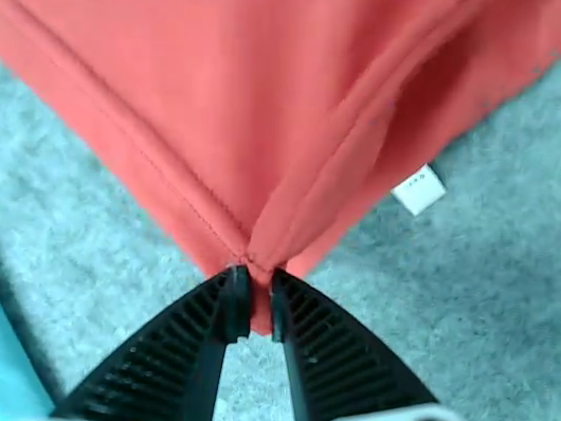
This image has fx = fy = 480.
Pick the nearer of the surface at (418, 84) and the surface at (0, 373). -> the surface at (418, 84)
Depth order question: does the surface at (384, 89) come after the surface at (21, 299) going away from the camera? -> no
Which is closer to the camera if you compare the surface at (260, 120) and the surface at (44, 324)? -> the surface at (260, 120)
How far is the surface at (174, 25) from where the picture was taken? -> about 16.3 cm
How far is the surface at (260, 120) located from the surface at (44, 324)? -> about 11.8 cm
